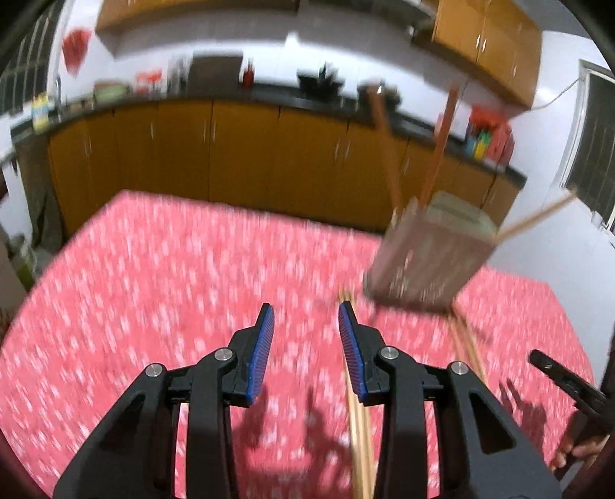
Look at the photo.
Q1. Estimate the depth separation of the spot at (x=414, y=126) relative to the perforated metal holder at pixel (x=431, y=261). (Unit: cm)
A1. approximately 134 centimetres

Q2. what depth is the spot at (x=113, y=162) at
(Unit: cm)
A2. approximately 115 centimetres

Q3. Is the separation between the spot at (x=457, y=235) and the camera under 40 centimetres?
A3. yep

